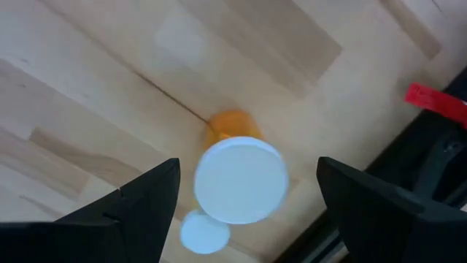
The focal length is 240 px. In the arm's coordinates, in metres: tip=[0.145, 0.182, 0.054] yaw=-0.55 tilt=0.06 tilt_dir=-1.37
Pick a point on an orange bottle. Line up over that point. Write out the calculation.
Orange bottle: pixel (241, 175)
Going straight down, the gripper lands at: (255, 169)
Offset right in the image ≈ -0.007 m
Offset up in the image ≈ -0.001 m
Image right, in the arm's axes = (cos(yaw), sin(yaw)) = (cos(-0.55), sin(-0.55)) = (0.853, -0.523)
Image up, in the arm's axes = (-sin(yaw), cos(yaw)) = (0.523, 0.853)
Move = offset right × image right + offset up × image up = -0.007 × (0.853, -0.523) + (-0.001) × (0.523, 0.853) = (-0.006, 0.003) m
New position = tip + move = (0.145, 0.182) + (-0.006, 0.003) = (0.139, 0.185) m
Distance to move = √((-0.006)² + 0.003²) = 0.007 m
Lined up before moving (within 0.02 m)? 0.007 < 0.02, so yes
